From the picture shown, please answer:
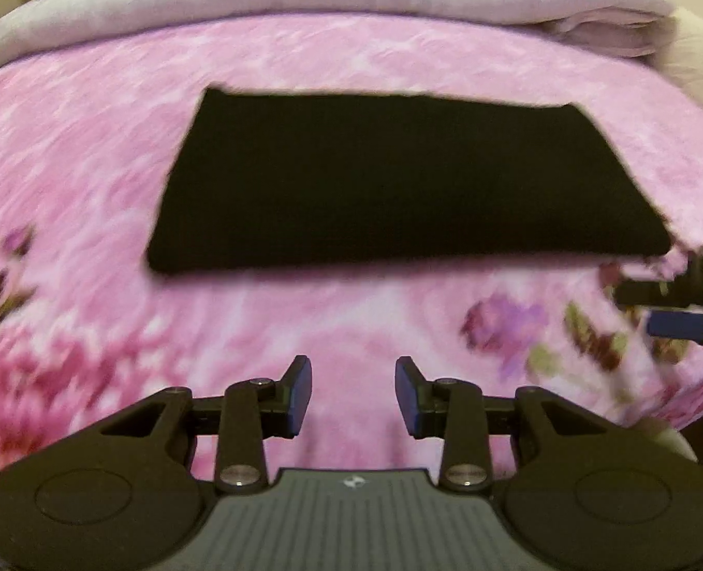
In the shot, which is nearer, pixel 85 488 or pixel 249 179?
pixel 85 488

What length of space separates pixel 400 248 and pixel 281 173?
0.337 feet

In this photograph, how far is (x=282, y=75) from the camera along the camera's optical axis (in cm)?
46.1

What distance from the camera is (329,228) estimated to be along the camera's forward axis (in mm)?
239

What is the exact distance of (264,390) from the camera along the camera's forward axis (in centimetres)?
9.7

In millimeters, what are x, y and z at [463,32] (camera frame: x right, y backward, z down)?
(238, -664, -533)

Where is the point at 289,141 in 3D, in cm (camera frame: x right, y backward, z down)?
(-5.0, -29.4, -11.6)

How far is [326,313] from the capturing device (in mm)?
225

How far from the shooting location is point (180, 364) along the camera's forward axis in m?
0.20

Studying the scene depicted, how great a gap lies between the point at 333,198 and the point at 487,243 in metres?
0.11

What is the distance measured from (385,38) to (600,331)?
2.001 ft

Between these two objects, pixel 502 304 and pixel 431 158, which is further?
pixel 431 158

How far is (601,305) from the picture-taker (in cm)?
24.1

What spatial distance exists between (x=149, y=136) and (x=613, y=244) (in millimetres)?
457

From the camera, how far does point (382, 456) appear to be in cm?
18.0

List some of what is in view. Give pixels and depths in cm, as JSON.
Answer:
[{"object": "folded black garment", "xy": [403, 184], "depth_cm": 27.2}, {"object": "pink floral blanket", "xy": [76, 159], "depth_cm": 32.0}]

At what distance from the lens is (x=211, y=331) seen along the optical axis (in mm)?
211

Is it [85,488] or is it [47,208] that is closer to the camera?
[85,488]
